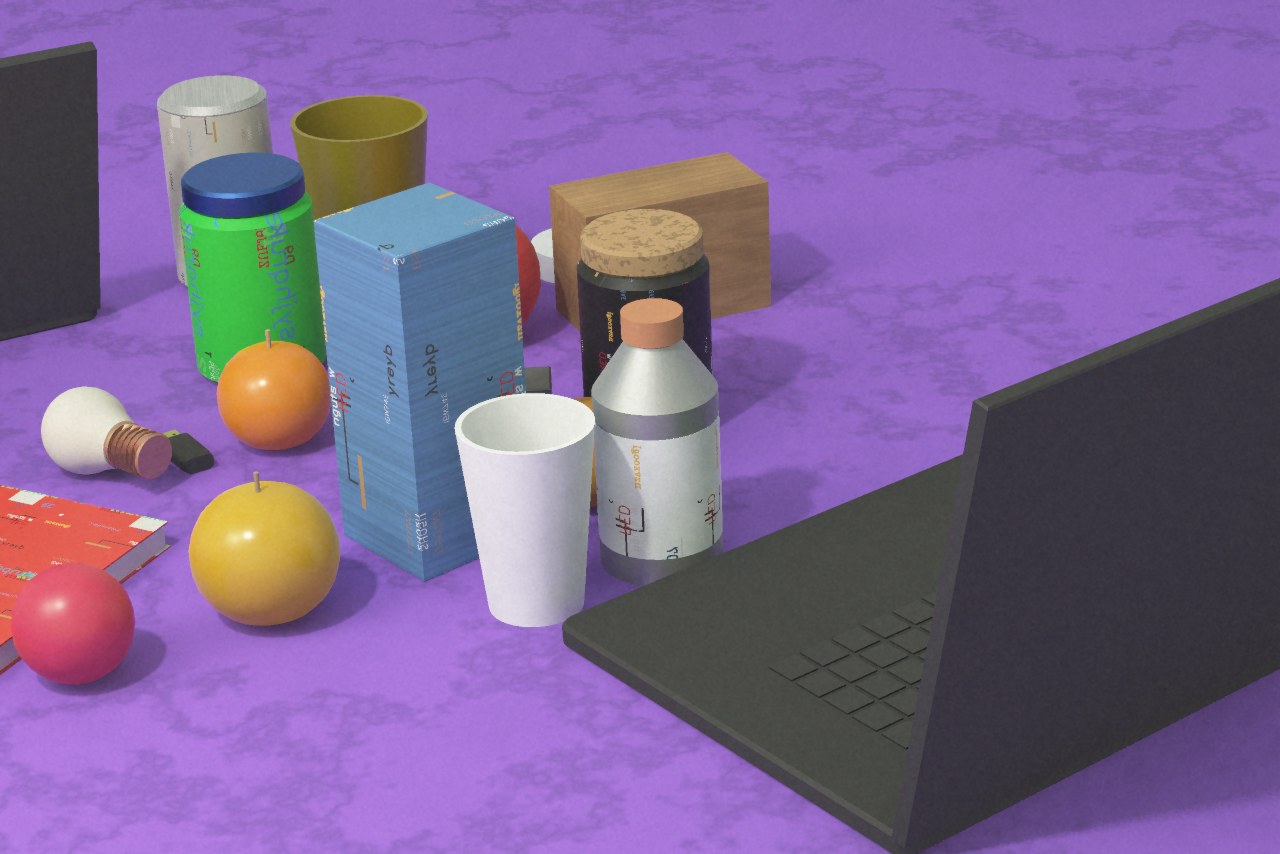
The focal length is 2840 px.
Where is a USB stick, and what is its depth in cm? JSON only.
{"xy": [189, 453], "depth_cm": 152.5}
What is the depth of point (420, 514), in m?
1.390
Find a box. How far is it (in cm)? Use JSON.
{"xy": [415, 362], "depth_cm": 135.7}
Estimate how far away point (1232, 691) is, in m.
1.278
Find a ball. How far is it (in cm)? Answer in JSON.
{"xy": [73, 623], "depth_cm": 129.7}
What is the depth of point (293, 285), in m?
1.595
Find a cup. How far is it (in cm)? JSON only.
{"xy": [529, 502], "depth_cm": 132.4}
